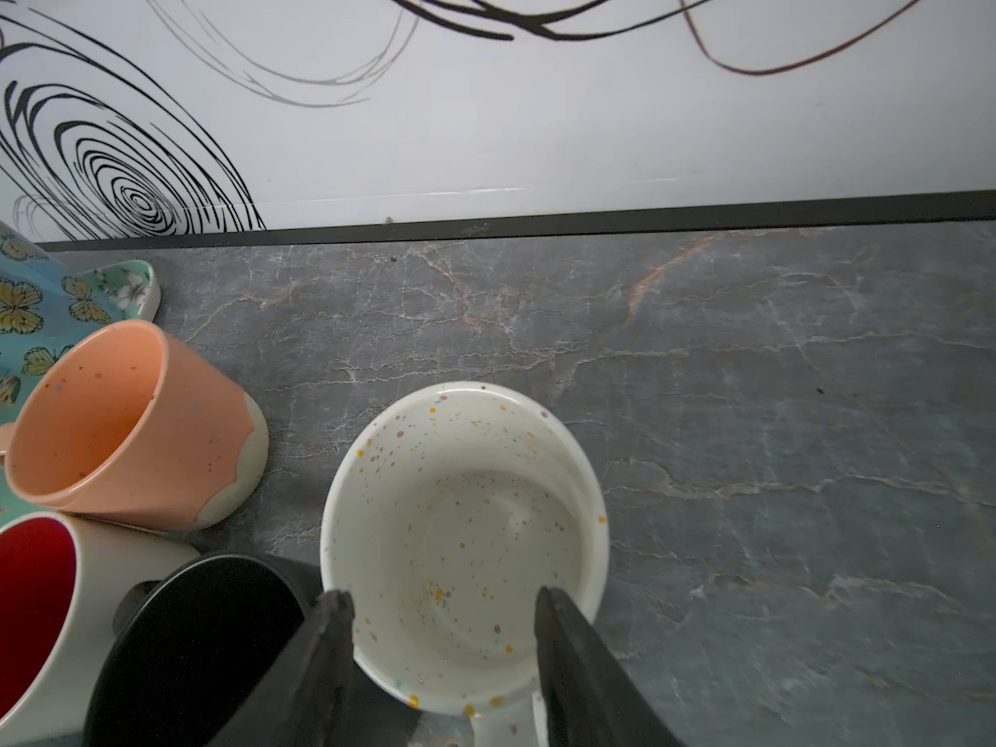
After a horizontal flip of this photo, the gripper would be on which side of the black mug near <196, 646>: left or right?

left

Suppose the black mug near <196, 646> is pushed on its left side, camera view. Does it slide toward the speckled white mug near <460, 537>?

yes

